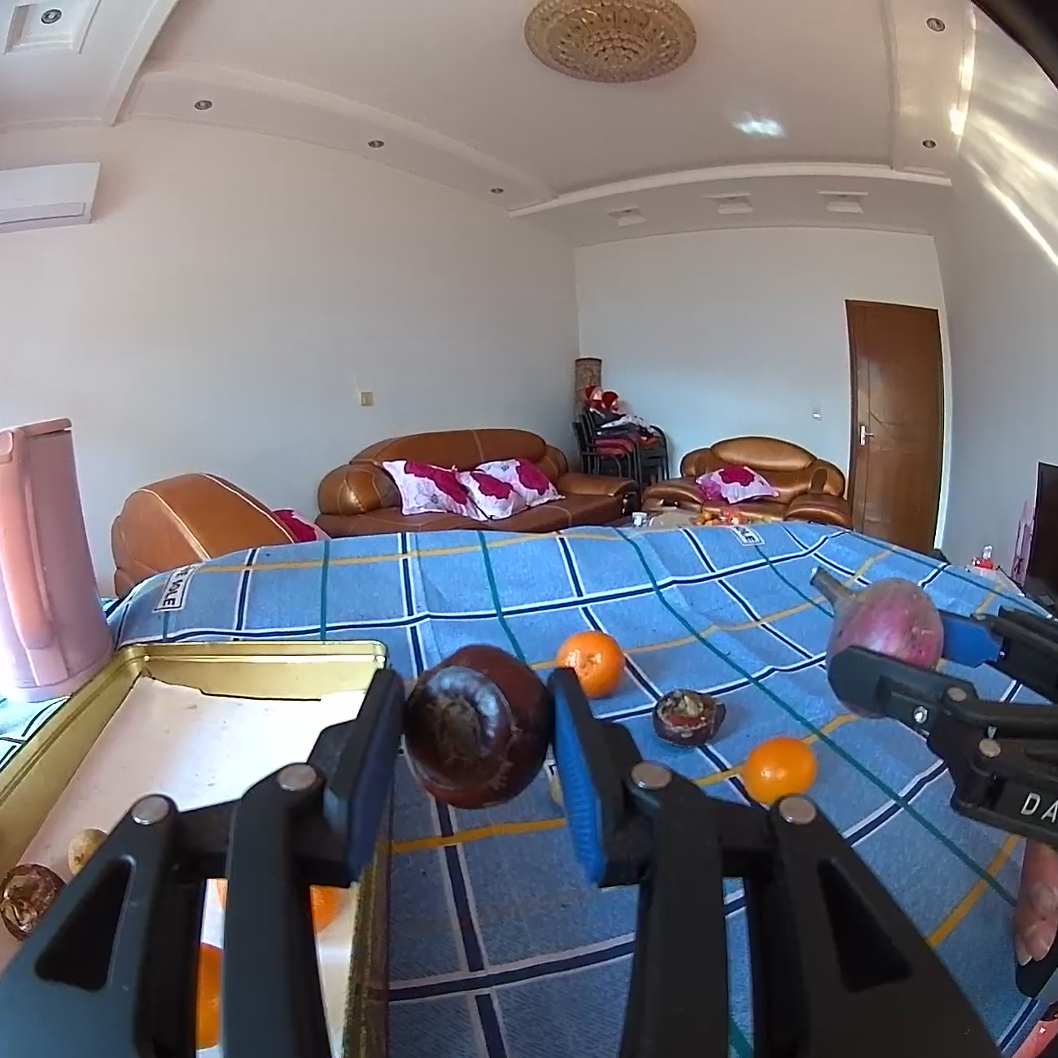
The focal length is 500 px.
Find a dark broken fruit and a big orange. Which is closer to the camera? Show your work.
Dark broken fruit: pixel (477, 718), depth ≈ 10.5 cm
Big orange: pixel (594, 655), depth ≈ 31.5 cm
Depths: 10.5 < 31.5
Answer: dark broken fruit
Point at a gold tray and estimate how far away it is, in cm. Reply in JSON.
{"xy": [201, 666], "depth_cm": 30.2}
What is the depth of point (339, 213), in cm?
246.4
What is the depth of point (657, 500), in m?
3.344
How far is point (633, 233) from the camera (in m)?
3.775
